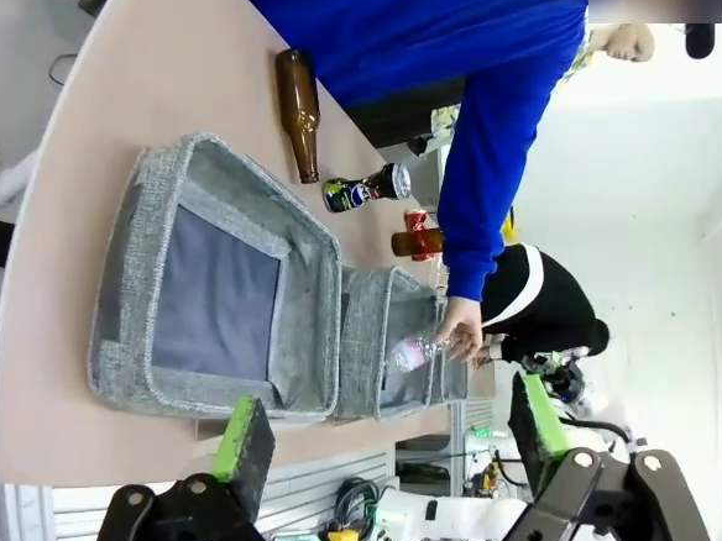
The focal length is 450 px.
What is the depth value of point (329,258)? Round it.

22 in

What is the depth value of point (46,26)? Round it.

37 in

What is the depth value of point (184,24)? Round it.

16 in

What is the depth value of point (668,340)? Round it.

114 in

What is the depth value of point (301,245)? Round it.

22 in

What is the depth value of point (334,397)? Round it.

20 in

